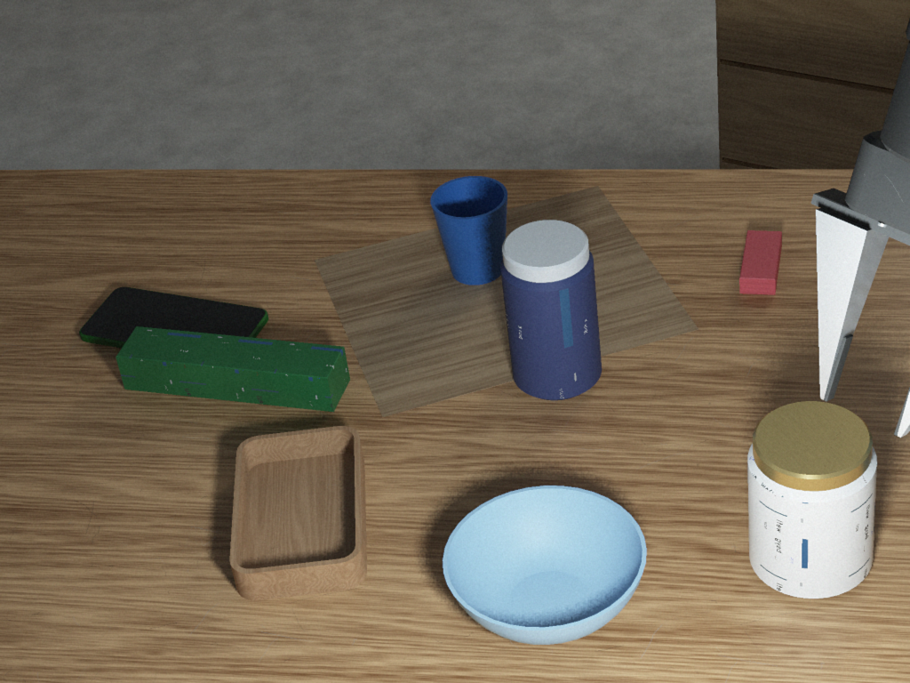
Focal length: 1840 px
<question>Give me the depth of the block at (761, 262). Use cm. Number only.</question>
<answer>158</answer>
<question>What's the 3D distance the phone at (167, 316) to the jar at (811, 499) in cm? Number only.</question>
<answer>65</answer>
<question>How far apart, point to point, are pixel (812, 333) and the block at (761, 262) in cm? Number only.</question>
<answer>9</answer>
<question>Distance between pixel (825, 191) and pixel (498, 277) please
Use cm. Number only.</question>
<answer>71</answer>
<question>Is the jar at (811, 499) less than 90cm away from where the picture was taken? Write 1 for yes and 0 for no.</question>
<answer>0</answer>
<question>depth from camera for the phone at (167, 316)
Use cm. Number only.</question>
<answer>163</answer>
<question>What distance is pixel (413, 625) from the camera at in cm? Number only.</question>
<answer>131</answer>
